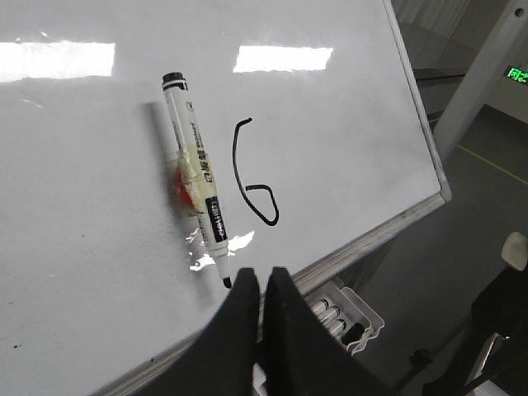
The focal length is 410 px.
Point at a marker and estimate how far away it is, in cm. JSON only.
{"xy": [196, 179], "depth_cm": 24.7}
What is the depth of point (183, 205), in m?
0.268
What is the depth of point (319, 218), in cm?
36.7
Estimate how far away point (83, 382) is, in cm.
20.9
